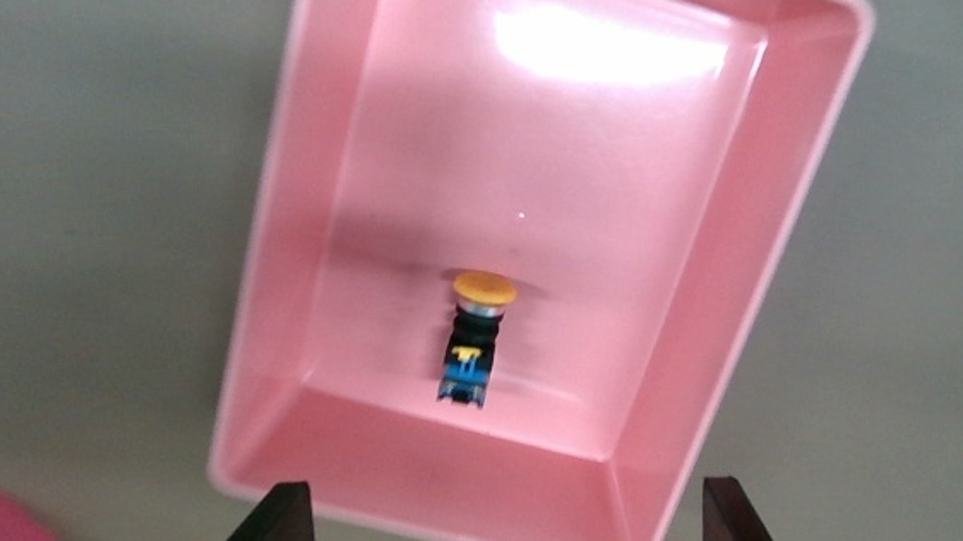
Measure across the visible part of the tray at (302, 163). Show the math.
Physical size ≈ 24.3 cm
Opposite edges: (267, 156), (772, 272)
Apparent size = √((772 − 267)² + (272 − 156)²) = 518 px
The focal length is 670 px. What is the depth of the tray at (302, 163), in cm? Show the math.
Distance from the camera = focal length × physical size ÷ apparent size = 670 × 24.3 ÷ 518 = 31.4 cm
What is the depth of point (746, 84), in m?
0.388
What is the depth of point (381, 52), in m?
0.379
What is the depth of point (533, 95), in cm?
38.7
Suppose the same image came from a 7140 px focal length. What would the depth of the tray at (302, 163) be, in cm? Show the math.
Distance from the camera = focal length × physical size ÷ apparent size = 7140 × 24.3 ÷ 518 = 334.9 cm
